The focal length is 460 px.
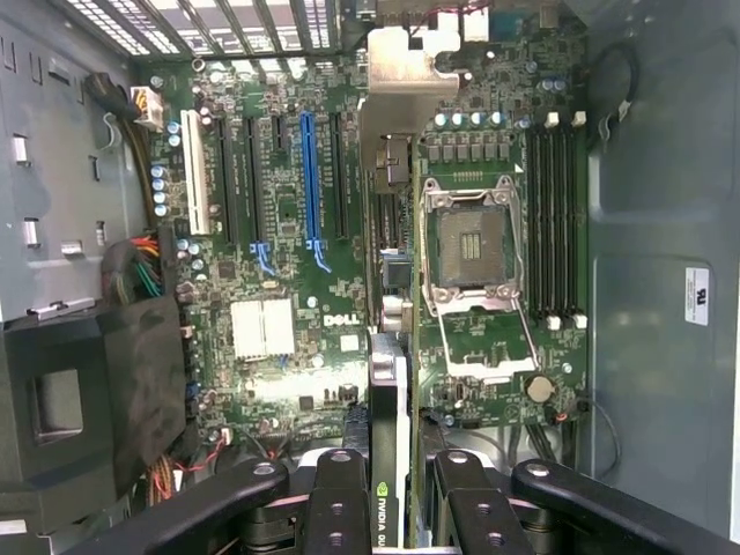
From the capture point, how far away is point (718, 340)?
220 mm

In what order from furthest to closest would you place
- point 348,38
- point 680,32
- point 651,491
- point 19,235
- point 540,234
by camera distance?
point 540,234 > point 348,38 > point 651,491 > point 680,32 > point 19,235

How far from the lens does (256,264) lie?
0.337m

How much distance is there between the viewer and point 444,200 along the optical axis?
0.335m

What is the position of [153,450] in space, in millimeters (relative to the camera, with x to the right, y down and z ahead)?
(-130, 101, 272)

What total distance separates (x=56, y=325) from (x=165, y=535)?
172mm

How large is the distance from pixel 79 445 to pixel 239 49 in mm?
263

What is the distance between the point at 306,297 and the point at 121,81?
19.4 cm

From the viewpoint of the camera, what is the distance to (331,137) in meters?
0.329

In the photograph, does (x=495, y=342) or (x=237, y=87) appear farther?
(x=495, y=342)

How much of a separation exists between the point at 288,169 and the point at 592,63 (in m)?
0.232

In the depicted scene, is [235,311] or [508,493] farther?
[235,311]

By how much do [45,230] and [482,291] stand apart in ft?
0.900

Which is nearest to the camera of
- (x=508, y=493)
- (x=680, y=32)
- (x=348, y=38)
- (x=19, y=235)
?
(x=508, y=493)

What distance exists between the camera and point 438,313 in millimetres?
336

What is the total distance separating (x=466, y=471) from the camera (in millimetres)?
100

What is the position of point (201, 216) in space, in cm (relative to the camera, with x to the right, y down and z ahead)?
(-11.8, -4.6, 31.9)

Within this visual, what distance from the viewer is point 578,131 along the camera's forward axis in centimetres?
33.3

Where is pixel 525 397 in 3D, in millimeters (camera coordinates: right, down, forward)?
(123, 90, 357)

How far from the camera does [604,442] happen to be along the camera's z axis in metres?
0.340

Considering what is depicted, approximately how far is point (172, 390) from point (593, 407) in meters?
0.310

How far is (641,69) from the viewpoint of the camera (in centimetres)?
27.5

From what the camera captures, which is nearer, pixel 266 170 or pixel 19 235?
pixel 19 235
